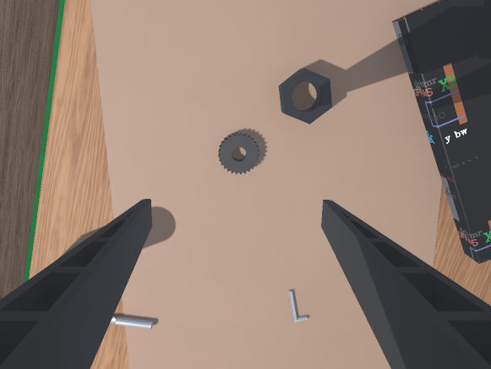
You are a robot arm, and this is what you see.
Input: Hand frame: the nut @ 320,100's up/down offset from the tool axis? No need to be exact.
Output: 4 cm up
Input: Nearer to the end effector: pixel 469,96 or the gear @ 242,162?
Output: the gear @ 242,162
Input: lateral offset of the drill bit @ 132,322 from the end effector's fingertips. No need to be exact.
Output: 10 cm left
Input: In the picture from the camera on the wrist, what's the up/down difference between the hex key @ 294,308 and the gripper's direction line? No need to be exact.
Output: 16 cm down
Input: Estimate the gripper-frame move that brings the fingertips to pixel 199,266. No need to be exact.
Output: 3 cm left, then 11 cm down, then 15 cm forward
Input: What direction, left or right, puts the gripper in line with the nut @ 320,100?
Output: right
